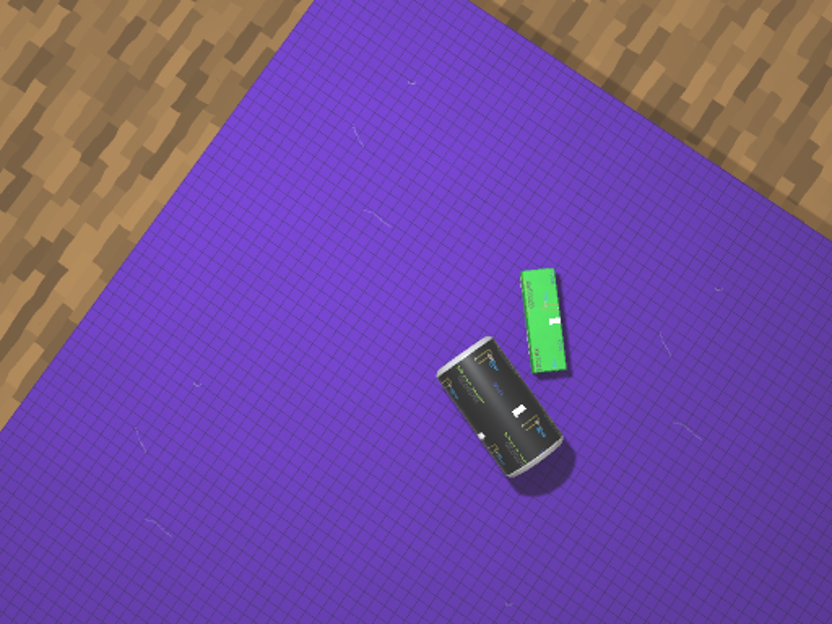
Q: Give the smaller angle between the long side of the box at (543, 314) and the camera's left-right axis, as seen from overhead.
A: 84°
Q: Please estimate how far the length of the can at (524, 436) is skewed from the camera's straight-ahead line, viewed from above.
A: 34°
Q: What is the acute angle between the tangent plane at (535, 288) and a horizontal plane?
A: 0°
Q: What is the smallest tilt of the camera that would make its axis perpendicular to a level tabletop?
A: 6°
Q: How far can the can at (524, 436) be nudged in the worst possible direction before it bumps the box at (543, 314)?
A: 1.5cm
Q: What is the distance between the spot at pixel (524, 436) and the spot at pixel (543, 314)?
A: 12.6cm
